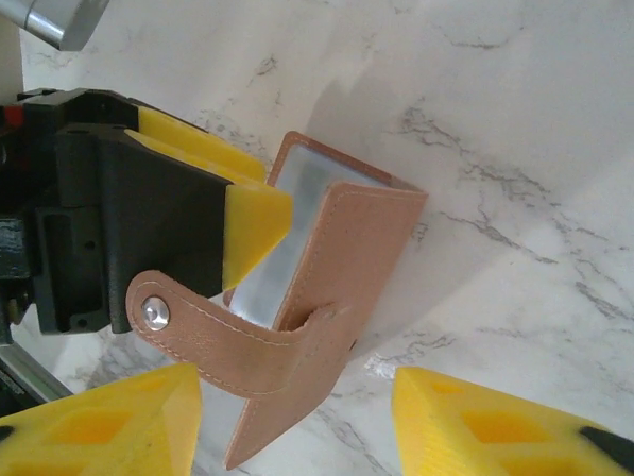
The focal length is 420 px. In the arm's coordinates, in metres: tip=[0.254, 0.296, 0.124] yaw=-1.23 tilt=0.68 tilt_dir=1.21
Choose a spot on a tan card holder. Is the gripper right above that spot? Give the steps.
Tan card holder: pixel (284, 363)
Where the gripper would land: (426, 302)
Gap right in the picture: about -0.012 m
Gap up in the picture: about -0.002 m
Picture right, in the arm's axes = (cos(yaw), sin(yaw)) = (cos(-1.23), sin(-1.23)) = (0.334, -0.942)
Picture up, in the arm's axes = (-sin(yaw), cos(yaw)) = (0.942, 0.334)
Move = gap right * picture right + gap up * picture up = -0.012 * (0.334, -0.942) + (-0.002) * (0.942, 0.334) = (-0.006, 0.011) m
New position = tip + move = (0.254, 0.296) + (-0.006, 0.011) = (0.248, 0.307) m
Length of the move = sqrt((-0.006)^2 + 0.011^2) = 0.013 m
Lined up (within 0.02 m)? 0.013 < 0.02, so yes
